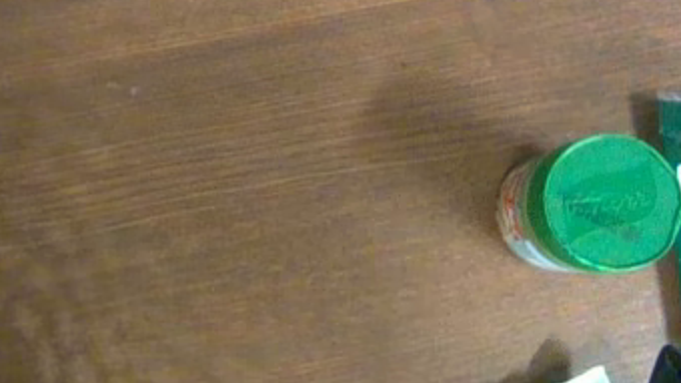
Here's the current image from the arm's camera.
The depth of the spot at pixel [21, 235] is 39.1 cm.
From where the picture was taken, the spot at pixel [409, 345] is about 39.3 cm away.
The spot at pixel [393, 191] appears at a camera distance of 40.2 cm.
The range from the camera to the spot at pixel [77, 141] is 39.8 cm.
